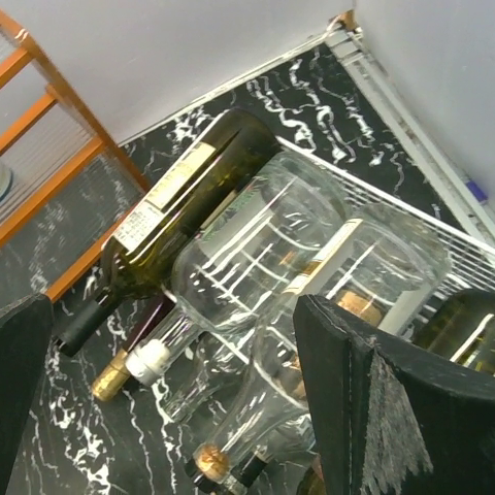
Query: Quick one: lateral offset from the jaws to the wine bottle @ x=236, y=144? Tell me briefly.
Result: Around 4.9 cm to the right.
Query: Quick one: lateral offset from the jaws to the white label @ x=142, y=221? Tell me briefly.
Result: Around 3.9 cm to the left.
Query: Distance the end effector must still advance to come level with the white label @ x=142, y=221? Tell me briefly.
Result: 20.5 cm in the pointing direction.
